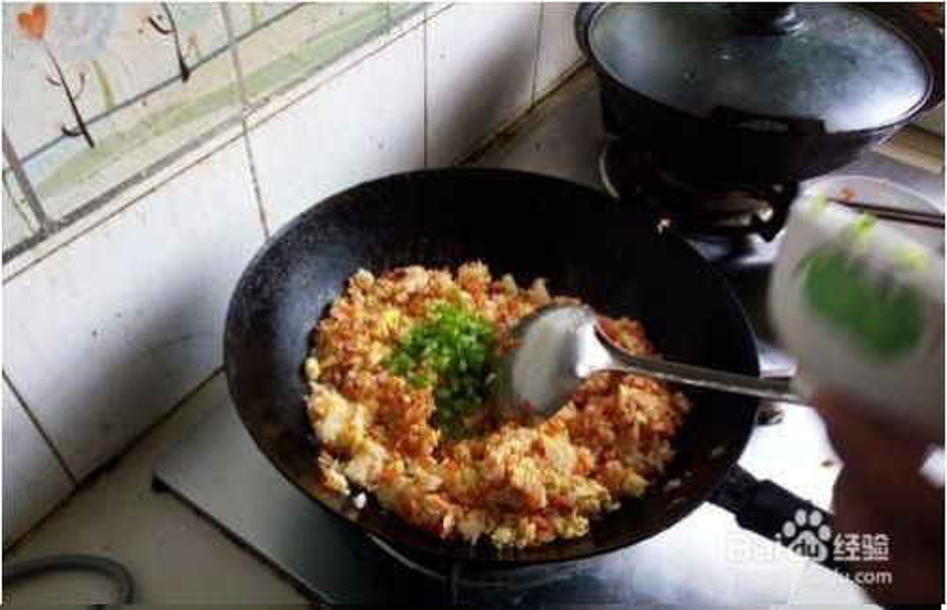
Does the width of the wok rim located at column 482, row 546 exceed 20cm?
yes
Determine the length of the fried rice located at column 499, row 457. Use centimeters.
about 22.3cm
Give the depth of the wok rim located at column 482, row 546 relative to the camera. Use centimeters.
about 59.4cm
